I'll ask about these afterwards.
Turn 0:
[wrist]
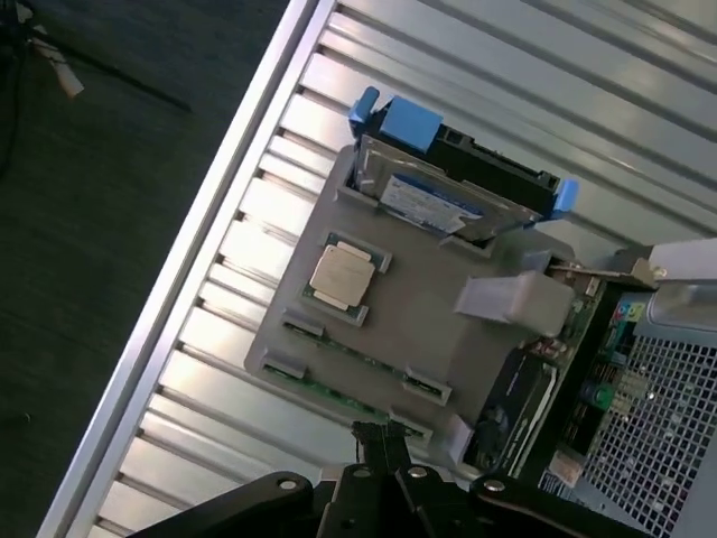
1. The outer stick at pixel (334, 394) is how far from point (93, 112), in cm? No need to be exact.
126 centimeters
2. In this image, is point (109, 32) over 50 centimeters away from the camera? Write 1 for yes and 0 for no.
1
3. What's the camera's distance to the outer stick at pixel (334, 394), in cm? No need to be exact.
I'd say 35 centimeters.
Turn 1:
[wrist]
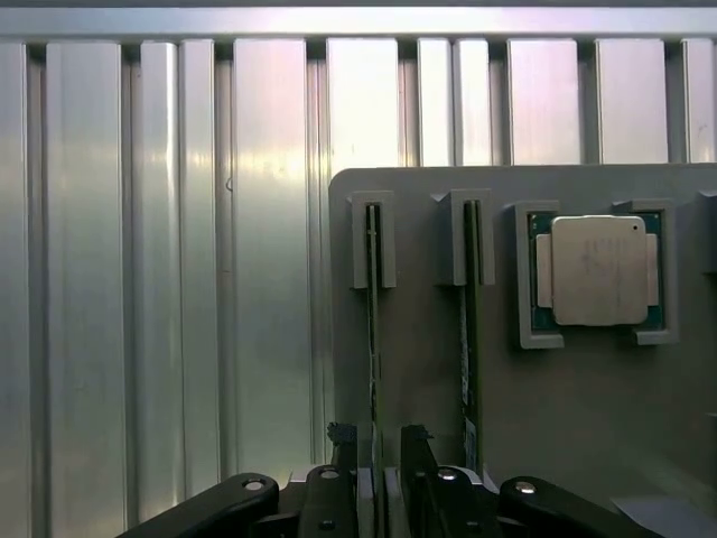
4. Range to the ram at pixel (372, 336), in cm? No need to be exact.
Roughly 17 centimeters from the viewpoint.
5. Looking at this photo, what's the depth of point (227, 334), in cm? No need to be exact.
Roughly 19 centimeters from the viewpoint.
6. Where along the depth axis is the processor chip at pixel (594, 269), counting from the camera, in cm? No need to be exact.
I'd estimate 17 centimeters.
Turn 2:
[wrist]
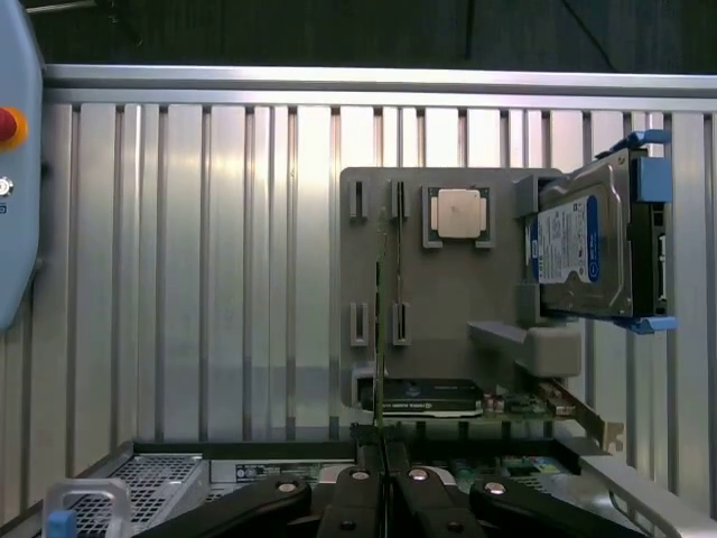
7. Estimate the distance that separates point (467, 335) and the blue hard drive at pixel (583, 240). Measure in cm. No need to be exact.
It comes to 14 centimeters.
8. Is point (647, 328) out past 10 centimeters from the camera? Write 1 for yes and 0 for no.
1
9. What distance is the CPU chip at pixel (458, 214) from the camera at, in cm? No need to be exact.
The camera is 39 centimeters from the CPU chip at pixel (458, 214).
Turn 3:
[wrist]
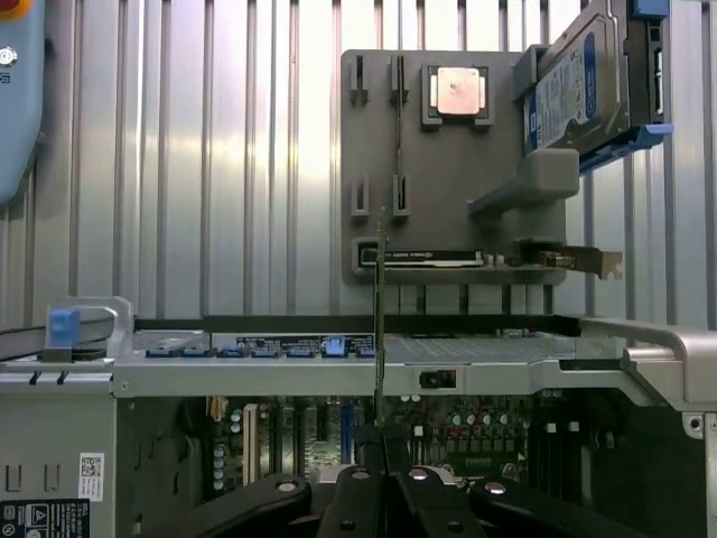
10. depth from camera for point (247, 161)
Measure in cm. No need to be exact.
Its depth is about 41 centimeters.
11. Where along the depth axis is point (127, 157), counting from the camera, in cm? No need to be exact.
The depth is 40 centimeters.
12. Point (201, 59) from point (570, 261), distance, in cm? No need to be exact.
I get 37 centimeters.
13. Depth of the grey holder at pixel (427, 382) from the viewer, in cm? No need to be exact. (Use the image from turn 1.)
The camera is 18 centimeters from the grey holder at pixel (427, 382).
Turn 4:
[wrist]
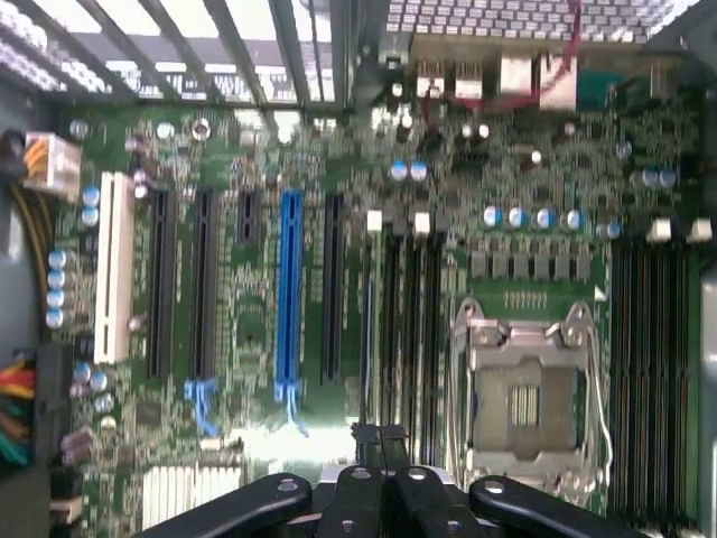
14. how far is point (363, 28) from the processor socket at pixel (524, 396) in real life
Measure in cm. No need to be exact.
They're about 18 centimeters apart.
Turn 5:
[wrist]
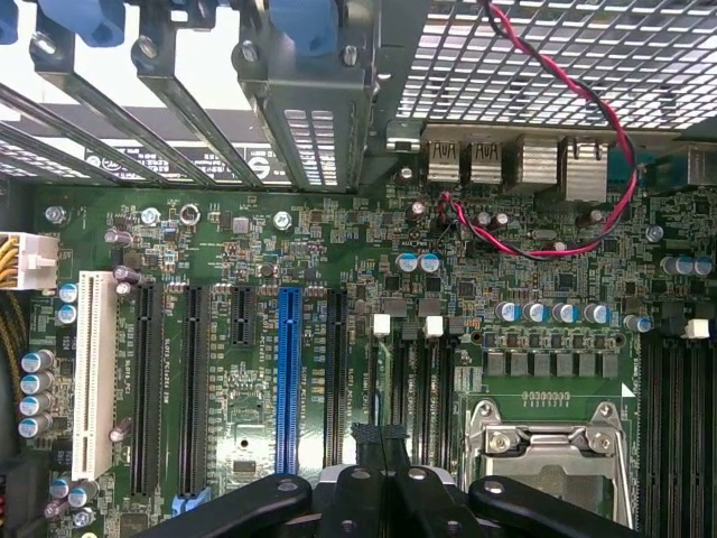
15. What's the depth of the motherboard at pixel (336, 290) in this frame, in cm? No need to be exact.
About 20 centimeters.
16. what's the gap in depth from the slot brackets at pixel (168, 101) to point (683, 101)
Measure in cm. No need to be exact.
It's 4 centimeters deeper.
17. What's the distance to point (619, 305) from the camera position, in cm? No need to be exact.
20 centimeters, roughly.
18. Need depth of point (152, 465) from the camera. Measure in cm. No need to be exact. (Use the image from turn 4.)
I'd estimate 21 centimeters.
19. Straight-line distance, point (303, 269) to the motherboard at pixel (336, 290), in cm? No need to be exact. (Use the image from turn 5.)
roughly 2 centimeters
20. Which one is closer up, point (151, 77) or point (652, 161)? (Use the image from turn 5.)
Point (151, 77) sits closer.
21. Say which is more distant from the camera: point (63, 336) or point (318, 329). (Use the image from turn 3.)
Farther: point (318, 329)
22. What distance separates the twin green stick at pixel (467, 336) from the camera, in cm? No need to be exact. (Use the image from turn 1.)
Somewhere near 17 centimeters.
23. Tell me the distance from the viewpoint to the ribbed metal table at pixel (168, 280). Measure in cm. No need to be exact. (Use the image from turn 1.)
19 centimeters.
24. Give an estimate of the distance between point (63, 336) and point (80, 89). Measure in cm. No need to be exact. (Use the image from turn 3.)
~28 centimeters
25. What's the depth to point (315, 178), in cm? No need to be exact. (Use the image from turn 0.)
Around 37 centimeters.
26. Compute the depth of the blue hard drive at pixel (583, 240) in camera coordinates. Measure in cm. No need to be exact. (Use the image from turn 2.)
About 30 centimeters from the camera.
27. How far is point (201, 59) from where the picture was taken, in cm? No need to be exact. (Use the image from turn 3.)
Close to 41 centimeters.
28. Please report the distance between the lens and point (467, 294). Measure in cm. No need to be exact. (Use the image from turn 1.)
Looks like 17 centimeters.
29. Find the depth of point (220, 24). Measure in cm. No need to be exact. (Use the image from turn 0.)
Roughly 125 centimeters.
